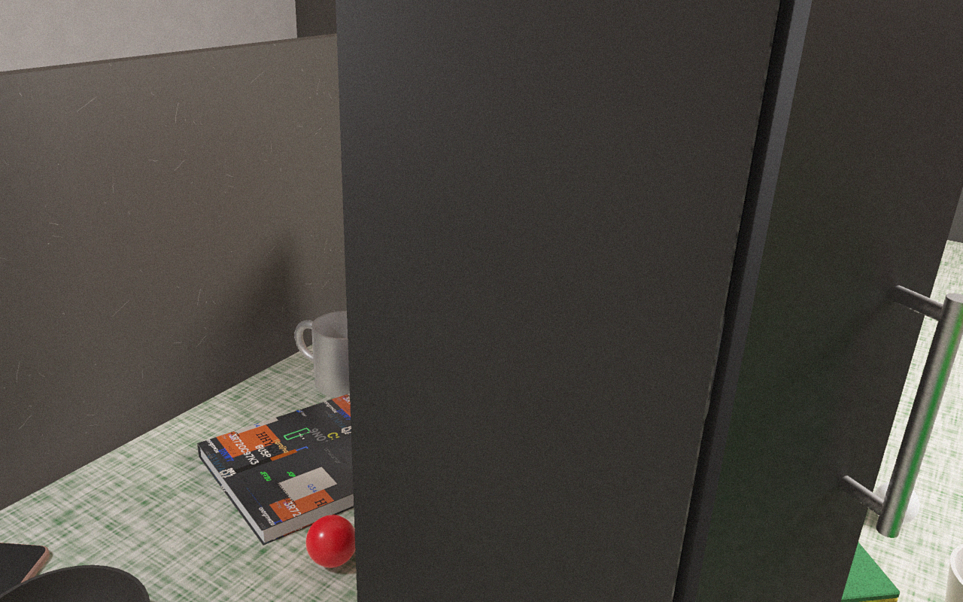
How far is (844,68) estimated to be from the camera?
0.31 m

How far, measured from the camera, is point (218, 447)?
81.0cm

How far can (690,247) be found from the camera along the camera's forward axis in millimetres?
348

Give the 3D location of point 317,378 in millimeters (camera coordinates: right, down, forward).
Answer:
(-191, 91, 942)

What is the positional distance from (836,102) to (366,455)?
312 millimetres

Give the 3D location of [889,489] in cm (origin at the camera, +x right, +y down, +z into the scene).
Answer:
(20.4, 9.4, 40.4)

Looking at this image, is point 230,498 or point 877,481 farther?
point 877,481

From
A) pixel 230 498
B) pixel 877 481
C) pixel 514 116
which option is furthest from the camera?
pixel 877 481

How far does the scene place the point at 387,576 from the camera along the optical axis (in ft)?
1.67

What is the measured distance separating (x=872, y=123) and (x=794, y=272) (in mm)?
68

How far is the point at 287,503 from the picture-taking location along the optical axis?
2.415 ft

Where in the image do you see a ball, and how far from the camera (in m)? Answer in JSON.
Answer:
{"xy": [331, 541], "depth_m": 0.666}

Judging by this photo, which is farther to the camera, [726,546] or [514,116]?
[726,546]

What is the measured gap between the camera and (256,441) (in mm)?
822

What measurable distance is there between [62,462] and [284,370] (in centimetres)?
25.7

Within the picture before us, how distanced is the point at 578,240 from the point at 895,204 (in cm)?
14.2

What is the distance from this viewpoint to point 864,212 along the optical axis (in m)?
0.35

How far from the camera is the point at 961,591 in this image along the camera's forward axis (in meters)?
0.58
